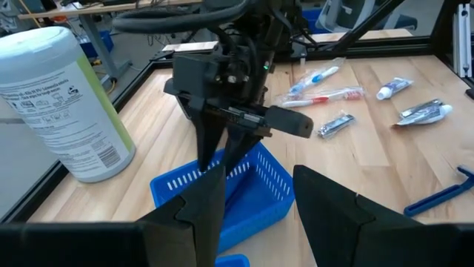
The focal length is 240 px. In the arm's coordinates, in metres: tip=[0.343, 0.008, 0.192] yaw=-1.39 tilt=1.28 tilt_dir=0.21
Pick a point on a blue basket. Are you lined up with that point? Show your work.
Blue basket: pixel (267, 180)
Spot straight below the gripper: below the image
Gap right in the image ≈ 0.011 m
Gap up in the image ≈ 0.154 m
Image right, in the arm's axes = (cos(yaw), sin(yaw)) = (cos(-1.39), sin(-1.39)) = (0.180, -0.984)
Image up, in the arm's axes = (-sin(yaw), cos(yaw)) = (0.984, 0.180)
Move = gap right · image right + gap up · image up = 0.011 · (0.180, -0.984) + 0.154 · (0.984, 0.180) = (0.154, 0.017) m
Goal = tip + move = (0.343, 0.008) + (0.154, 0.017) = (0.497, 0.025) m
Length of the move = √(0.154² + 0.017²) = 0.155 m
Lined up (within 0.02 m)? 0.155 ≥ 0.02, so no
